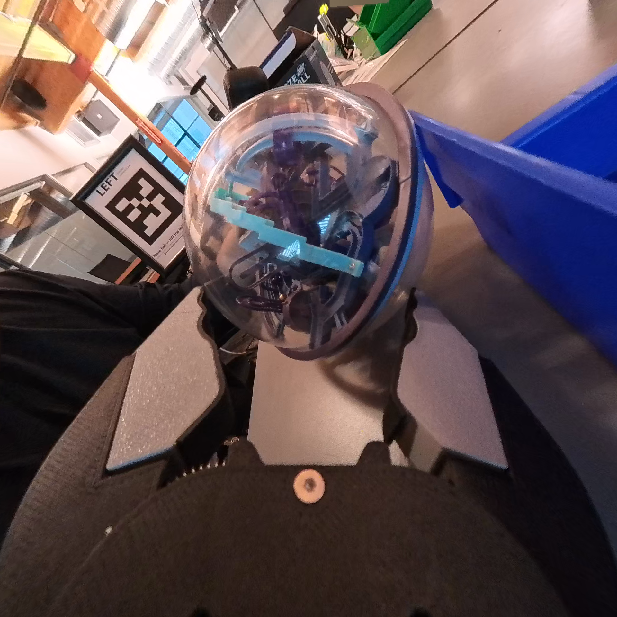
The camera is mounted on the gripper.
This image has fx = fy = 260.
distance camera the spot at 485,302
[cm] 15.4 centimetres
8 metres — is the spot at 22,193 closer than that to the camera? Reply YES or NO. YES
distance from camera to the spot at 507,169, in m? 0.067 metres
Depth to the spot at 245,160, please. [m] 0.119 metres
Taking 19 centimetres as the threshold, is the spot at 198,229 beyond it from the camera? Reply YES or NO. NO
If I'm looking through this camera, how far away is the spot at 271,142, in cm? 11.6 centimetres
